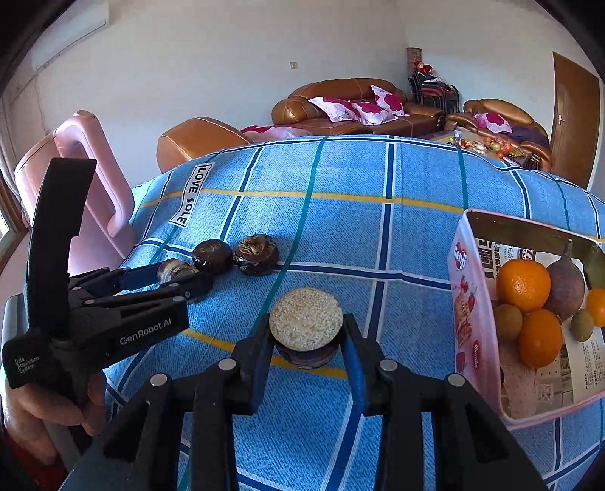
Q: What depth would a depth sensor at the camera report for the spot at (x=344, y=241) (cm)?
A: About 19.9 cm.
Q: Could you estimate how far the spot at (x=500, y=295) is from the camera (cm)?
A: About 11.9 cm.
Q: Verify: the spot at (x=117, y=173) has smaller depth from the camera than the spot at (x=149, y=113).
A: Yes.
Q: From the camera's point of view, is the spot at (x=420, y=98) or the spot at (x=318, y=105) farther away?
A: The spot at (x=420, y=98).
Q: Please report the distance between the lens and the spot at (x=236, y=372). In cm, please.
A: About 7.1 cm.
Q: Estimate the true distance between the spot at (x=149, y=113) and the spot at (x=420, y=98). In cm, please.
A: About 355.9 cm.
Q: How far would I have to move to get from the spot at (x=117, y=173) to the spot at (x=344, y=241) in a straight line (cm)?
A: About 25.8 cm.
